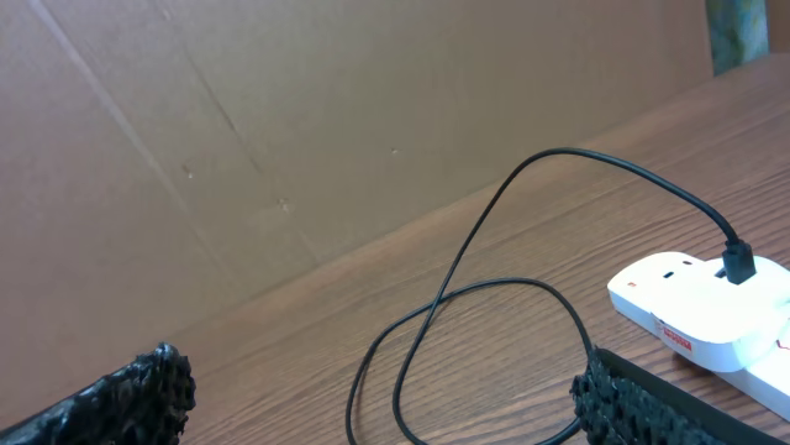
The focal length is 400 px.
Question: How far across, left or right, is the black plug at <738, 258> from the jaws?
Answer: That's 7.7 inches to the right.

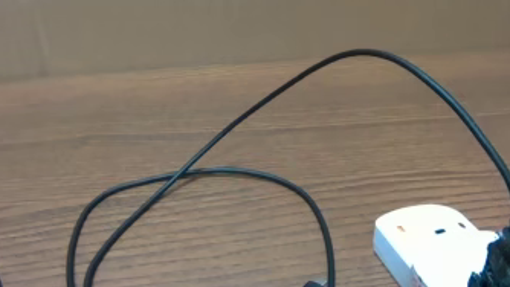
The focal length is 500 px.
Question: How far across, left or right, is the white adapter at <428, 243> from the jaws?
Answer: That's 4.6 inches to the right.

